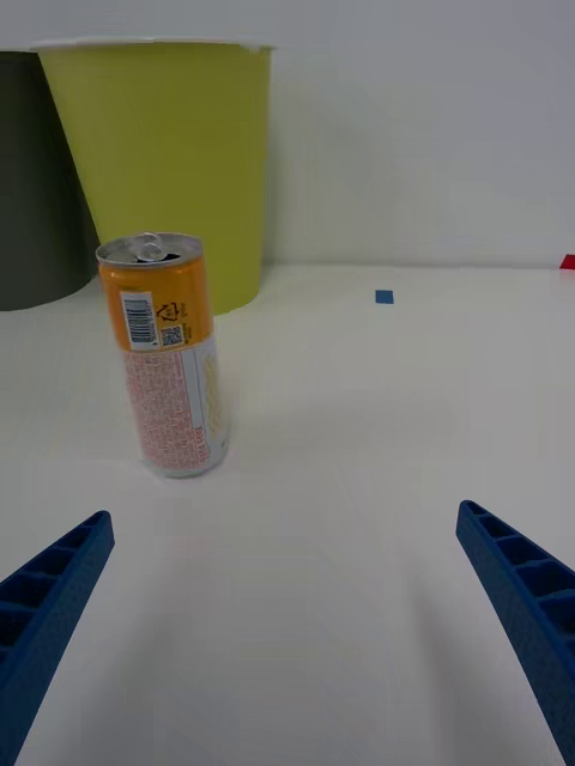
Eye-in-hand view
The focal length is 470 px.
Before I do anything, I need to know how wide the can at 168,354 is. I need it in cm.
4.5 cm

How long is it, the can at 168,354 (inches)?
5.5 in

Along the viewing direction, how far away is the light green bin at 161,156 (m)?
0.378 m

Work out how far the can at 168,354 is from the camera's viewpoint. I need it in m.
0.233 m

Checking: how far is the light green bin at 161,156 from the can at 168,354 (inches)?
9.0 in

